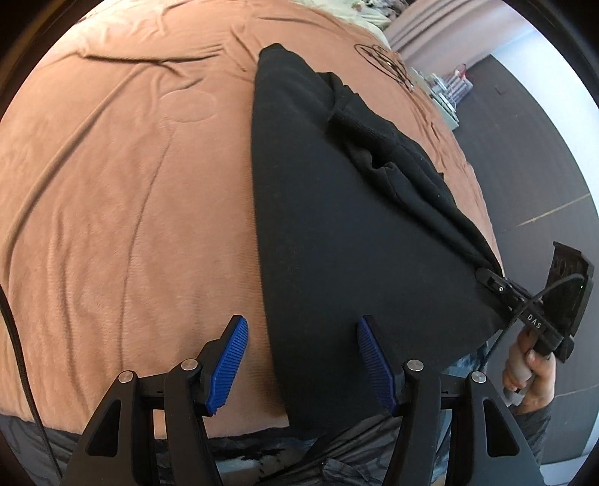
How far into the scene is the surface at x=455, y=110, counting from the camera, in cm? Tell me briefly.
The depth of the surface at x=455, y=110 is 118.8 cm.
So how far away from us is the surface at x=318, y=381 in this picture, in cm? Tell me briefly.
The surface at x=318, y=381 appears at a camera distance of 11.8 cm.
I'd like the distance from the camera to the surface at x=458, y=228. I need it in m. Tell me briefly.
The distance between the lens and the surface at x=458, y=228 is 0.217 m.
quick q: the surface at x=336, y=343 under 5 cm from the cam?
no
